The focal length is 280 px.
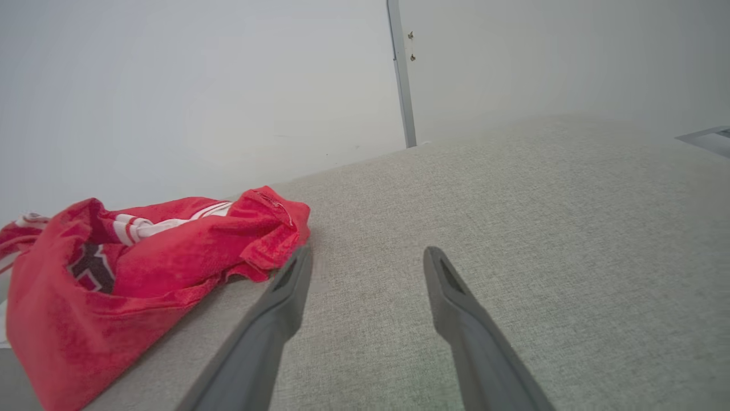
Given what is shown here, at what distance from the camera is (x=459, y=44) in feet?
1.75

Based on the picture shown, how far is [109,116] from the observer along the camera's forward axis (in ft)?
1.53

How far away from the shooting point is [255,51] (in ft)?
1.51

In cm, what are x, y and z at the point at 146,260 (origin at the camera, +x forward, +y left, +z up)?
(17.9, 14.1, -3.6)

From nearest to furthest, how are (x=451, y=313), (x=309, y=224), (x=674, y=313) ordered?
(x=451, y=313)
(x=674, y=313)
(x=309, y=224)

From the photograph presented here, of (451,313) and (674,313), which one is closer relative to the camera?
(451,313)

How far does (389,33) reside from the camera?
480 millimetres

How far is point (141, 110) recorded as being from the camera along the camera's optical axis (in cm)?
47.1

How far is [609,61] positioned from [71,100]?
1.04 meters

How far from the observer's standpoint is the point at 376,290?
183 millimetres

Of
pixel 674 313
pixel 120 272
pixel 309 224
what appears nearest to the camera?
pixel 674 313

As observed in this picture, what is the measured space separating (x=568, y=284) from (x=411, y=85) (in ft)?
1.59

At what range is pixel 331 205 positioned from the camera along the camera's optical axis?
0.923 ft

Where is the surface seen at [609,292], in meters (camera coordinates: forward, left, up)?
(0.151, -0.136, -0.049)

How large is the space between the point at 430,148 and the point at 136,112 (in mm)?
496

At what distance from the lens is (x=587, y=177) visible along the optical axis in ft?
0.79

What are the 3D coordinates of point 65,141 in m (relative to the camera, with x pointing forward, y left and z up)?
(0.473, 0.524, 0.111)

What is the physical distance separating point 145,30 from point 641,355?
0.65 m

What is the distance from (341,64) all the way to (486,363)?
514mm

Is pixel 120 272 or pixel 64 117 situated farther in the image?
pixel 64 117

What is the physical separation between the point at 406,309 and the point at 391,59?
18.14 inches

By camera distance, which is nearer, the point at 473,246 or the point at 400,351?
the point at 400,351

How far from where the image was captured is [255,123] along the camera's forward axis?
509 millimetres
